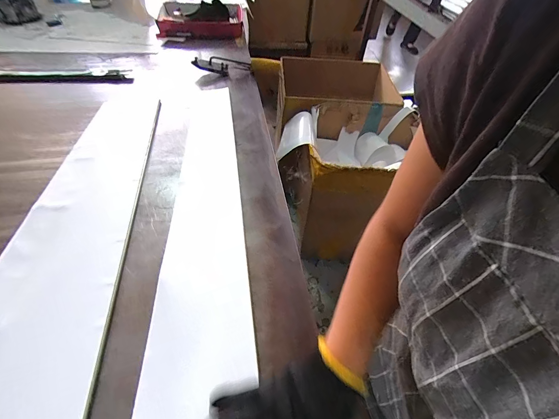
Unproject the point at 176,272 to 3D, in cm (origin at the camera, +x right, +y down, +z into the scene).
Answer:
(-16.3, 10.1, 47.5)

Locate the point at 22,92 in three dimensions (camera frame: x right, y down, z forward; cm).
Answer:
(-67.5, -30.7, 78.8)

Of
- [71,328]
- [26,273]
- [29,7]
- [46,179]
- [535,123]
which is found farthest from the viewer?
[29,7]

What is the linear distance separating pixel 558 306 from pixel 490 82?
0.429 feet

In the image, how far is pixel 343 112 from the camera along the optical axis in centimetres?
127.1

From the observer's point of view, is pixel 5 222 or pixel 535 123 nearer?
pixel 535 123

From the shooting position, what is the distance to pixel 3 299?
41.7 cm

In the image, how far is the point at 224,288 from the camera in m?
0.478

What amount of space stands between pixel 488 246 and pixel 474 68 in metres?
0.113

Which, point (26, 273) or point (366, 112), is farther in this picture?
point (366, 112)

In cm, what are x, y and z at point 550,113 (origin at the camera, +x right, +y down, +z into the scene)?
(14.1, -5.0, 15.6)

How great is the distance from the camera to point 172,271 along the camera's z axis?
1.558 ft

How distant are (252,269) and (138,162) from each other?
335mm

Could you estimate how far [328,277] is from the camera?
1345mm

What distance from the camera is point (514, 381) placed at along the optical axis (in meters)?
0.176

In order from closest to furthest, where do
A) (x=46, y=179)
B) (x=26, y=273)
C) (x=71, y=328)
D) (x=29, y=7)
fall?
(x=71, y=328)
(x=26, y=273)
(x=46, y=179)
(x=29, y=7)

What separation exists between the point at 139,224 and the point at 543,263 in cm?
53.3

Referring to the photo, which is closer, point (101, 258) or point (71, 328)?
point (71, 328)

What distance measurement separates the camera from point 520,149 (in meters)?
0.169

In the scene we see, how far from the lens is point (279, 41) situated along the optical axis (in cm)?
199.0

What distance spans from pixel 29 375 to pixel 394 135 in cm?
138.0

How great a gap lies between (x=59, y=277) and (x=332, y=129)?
111.2cm

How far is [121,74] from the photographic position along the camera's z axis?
2.871ft
